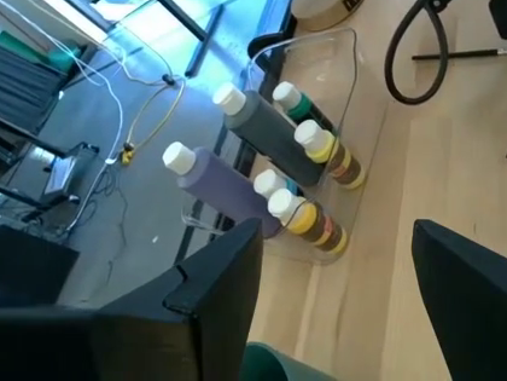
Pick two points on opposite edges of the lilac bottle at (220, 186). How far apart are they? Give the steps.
Real size ~ 15.9 cm
Endpoints: (166, 150), (280, 226)
Apparent size = sqrt((280 - 166)**2 + (226 - 150)**2) = 137 px
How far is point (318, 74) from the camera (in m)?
0.600
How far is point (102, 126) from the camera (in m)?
3.397
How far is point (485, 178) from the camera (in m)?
0.367
